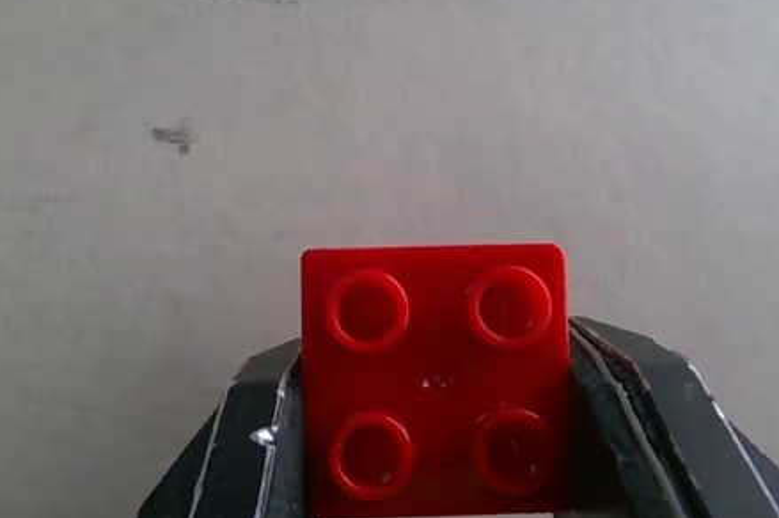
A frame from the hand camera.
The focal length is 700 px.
Measured across, the red cube comes to 0.030 metres.
